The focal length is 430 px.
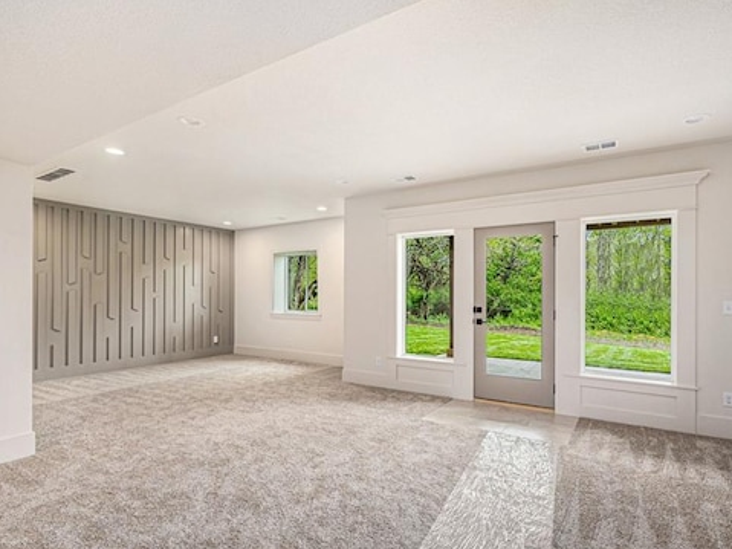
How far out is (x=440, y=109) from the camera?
3.09m

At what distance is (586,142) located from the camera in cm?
367

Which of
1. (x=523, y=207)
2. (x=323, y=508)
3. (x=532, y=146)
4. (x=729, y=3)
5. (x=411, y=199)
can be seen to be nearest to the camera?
(x=729, y=3)

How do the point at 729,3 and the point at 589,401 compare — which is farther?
the point at 589,401

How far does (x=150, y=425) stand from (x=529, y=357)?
393 cm

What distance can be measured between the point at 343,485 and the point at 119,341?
6.21 metres

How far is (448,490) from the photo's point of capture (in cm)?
267

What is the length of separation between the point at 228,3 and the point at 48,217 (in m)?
6.62

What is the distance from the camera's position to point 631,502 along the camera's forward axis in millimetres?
2401

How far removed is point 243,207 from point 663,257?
18.8 ft

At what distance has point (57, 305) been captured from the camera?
6823 millimetres

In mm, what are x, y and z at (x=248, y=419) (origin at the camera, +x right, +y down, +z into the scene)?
(-1146, 1451, 4305)

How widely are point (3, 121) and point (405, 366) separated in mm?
4329

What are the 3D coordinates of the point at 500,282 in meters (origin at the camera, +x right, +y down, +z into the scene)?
(1.58, 0.09, 4.81)

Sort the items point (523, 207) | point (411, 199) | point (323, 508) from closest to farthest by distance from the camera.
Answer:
point (323, 508) → point (523, 207) → point (411, 199)

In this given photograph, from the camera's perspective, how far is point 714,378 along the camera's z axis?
3.49 m

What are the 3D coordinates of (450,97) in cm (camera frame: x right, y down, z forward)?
(58, -119, 288)

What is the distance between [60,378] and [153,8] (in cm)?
677

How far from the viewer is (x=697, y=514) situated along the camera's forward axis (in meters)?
2.23

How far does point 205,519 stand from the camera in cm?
241

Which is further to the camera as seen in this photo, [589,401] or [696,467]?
[589,401]

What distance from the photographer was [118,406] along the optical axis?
499 centimetres

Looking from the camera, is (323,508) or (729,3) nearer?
(729,3)
